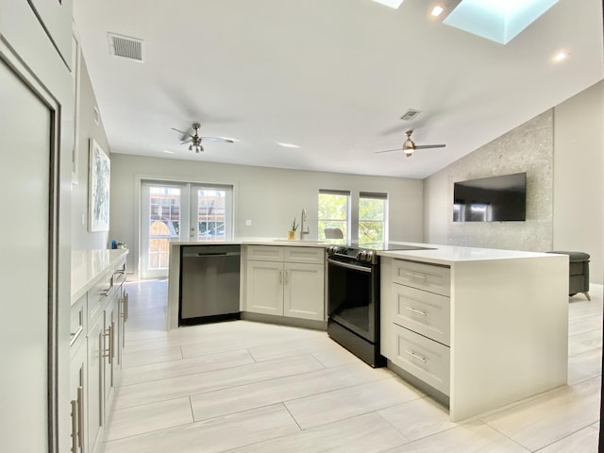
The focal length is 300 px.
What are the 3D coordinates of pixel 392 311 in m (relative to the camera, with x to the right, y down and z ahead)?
(0.63, 0.60, 2.09)

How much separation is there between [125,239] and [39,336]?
19.0 feet

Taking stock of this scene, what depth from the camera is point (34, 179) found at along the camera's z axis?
494mm

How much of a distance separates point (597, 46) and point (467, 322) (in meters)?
4.14

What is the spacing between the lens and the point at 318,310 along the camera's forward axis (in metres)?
2.95

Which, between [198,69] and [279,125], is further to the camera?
[279,125]

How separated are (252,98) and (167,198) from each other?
3055 mm

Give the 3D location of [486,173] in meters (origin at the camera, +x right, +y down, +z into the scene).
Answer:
(3.83, -1.11, 6.18)

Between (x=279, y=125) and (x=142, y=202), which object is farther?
(x=142, y=202)

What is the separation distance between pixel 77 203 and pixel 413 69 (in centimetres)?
384

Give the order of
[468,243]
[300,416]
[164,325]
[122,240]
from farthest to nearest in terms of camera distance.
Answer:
1. [468,243]
2. [122,240]
3. [164,325]
4. [300,416]

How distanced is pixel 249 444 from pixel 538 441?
1.40 metres

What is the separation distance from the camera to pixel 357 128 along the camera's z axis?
482cm

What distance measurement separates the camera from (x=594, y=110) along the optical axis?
469 cm

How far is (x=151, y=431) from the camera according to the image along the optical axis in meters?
1.49

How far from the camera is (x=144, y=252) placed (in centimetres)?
568

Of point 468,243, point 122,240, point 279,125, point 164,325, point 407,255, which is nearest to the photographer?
point 407,255

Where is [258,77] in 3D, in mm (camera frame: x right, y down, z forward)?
(-507, -1717, 3434)

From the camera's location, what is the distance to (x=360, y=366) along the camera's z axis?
2219 millimetres

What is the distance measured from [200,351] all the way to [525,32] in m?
4.42

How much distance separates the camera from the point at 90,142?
334 cm

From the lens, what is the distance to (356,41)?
2.95 m

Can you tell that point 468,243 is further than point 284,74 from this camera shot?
Yes
